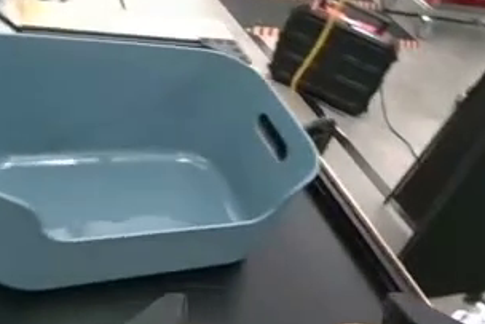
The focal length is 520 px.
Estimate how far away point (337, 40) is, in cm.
227.6
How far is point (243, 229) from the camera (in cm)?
40.9
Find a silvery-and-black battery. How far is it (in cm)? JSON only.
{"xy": [342, 80], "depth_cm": 241.5}
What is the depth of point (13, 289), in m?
0.389
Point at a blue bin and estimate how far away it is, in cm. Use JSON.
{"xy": [128, 149], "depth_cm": 52.1}
